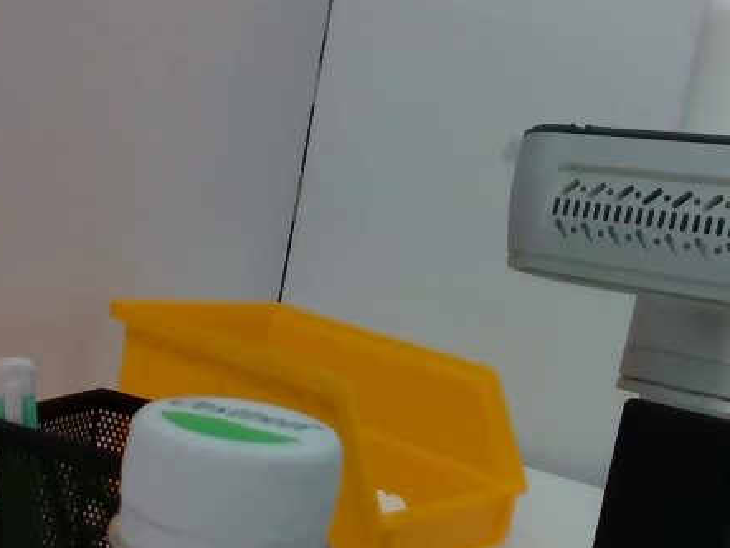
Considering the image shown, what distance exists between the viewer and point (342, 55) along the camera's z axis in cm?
96.9

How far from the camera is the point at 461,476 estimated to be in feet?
1.987

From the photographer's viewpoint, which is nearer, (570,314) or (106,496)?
(106,496)

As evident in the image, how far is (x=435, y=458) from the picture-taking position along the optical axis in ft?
2.030

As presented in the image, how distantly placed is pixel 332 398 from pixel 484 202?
46.9 cm

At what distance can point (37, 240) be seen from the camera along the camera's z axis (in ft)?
2.130

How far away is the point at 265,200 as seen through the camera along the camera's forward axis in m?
0.926

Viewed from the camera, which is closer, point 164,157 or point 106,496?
point 106,496

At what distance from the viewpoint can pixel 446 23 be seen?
0.929 m

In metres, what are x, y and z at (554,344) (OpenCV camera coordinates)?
(0.170, 0.063, 0.897)

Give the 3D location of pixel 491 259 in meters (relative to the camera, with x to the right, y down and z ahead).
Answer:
(0.116, -0.013, 0.918)

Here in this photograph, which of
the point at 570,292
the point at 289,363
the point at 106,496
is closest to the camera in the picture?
the point at 106,496

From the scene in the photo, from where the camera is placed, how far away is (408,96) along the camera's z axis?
945 millimetres

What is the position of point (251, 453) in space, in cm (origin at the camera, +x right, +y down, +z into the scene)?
(-1.4, 2.3, 12.8)

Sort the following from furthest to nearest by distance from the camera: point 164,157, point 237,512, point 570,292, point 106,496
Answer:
1. point 570,292
2. point 164,157
3. point 106,496
4. point 237,512

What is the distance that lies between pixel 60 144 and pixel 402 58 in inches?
15.35

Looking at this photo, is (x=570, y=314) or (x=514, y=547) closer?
(x=514, y=547)

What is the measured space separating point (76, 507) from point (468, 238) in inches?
24.23

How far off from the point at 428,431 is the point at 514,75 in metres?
0.406

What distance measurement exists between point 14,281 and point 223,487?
54.8 cm

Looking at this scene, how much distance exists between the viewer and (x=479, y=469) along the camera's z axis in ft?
1.988

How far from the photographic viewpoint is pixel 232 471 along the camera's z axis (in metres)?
0.126
